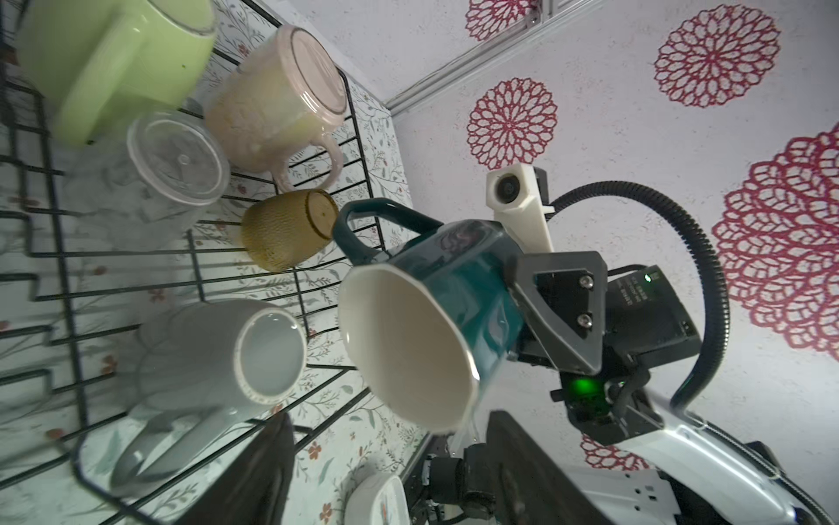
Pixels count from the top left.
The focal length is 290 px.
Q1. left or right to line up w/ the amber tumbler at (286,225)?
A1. left

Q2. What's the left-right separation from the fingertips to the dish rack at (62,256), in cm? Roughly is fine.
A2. left: 22

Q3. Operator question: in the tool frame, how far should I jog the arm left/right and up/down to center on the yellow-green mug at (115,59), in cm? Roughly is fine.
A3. left: 16 / up: 11

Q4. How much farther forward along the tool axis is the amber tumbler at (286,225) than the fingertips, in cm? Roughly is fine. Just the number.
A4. 20

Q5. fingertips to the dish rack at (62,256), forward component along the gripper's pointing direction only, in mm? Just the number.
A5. 110

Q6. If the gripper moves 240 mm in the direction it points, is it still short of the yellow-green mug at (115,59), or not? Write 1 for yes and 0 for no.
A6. 0

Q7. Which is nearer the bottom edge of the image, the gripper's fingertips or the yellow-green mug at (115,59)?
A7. the gripper's fingertips

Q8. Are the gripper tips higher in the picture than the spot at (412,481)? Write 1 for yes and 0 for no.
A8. 1

